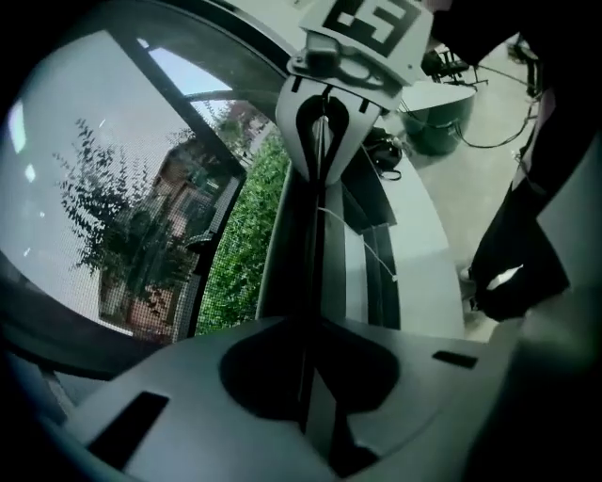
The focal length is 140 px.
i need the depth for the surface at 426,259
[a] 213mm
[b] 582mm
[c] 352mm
[b]
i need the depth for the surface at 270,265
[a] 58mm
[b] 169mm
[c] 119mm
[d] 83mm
[c]
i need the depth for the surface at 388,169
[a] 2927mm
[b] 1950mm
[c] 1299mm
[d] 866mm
[d]
